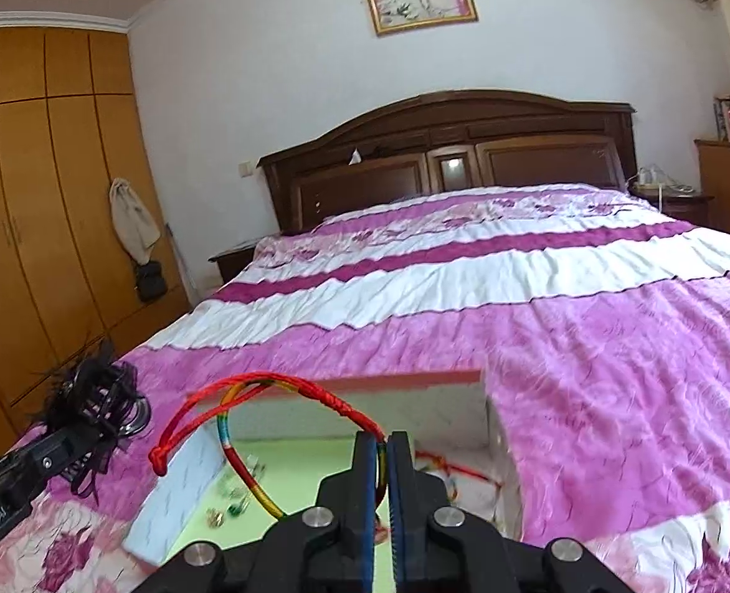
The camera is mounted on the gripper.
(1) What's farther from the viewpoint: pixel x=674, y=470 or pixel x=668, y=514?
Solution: pixel x=674, y=470
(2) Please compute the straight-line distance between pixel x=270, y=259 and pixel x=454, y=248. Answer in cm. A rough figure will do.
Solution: 76
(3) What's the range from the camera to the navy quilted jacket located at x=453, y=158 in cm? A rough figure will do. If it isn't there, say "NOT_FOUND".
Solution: NOT_FOUND
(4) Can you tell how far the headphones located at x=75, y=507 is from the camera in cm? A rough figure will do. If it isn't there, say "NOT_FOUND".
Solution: NOT_FOUND
